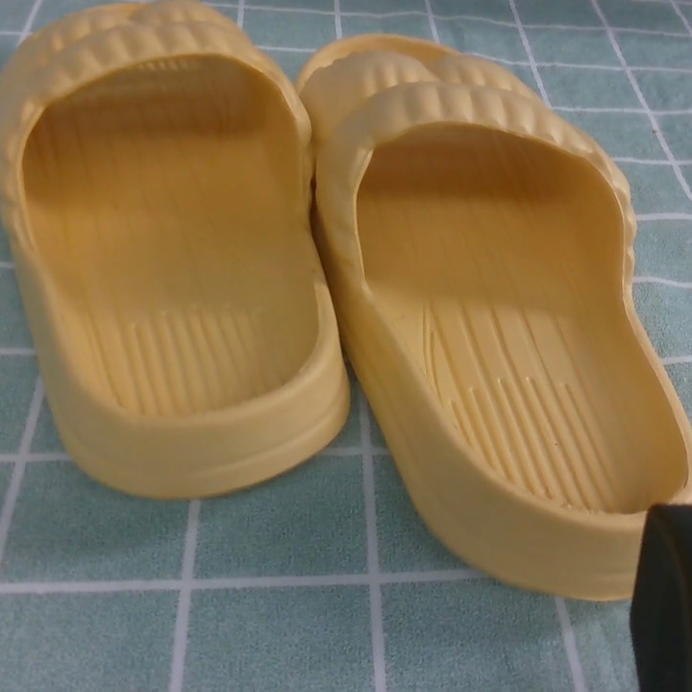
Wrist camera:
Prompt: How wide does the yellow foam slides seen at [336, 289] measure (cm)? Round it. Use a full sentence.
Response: The breadth of the yellow foam slides seen at [336, 289] is about 10cm.

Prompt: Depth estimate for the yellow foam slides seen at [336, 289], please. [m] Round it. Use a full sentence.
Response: The distance between the lens and the yellow foam slides seen at [336, 289] is 0.26m.

